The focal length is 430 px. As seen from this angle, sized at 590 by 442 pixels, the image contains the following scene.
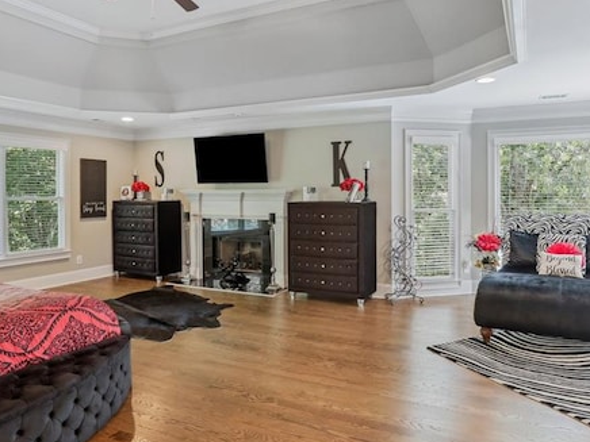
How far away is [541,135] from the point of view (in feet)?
18.3

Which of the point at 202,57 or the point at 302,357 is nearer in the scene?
the point at 302,357

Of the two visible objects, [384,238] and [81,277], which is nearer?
[384,238]

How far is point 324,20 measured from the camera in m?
4.45

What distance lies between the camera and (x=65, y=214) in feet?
22.0

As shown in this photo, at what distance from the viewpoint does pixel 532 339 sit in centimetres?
410

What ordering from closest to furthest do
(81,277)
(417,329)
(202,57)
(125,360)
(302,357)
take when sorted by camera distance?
(125,360)
(302,357)
(417,329)
(202,57)
(81,277)

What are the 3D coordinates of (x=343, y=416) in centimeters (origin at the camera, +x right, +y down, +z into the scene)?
(31, 123, 279)

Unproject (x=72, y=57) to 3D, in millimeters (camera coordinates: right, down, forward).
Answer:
(-2733, -2027, 5352)

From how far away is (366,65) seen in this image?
5.01m

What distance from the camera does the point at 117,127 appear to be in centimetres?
732

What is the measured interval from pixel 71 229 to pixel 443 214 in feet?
18.2

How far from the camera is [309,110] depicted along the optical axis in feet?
18.8

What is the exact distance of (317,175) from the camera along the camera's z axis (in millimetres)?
6117

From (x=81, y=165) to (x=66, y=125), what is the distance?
0.66m

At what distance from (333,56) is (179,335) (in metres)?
3.52

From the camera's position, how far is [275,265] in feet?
21.4

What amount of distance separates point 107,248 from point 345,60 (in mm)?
5018

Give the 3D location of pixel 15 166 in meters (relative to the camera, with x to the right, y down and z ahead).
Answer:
(-3.87, -0.77, 6.15)

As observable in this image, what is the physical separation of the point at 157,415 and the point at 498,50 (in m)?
3.94

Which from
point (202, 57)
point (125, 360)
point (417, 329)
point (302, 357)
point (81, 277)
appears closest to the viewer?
point (125, 360)

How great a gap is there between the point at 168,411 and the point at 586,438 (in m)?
2.54

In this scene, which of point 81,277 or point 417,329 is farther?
point 81,277
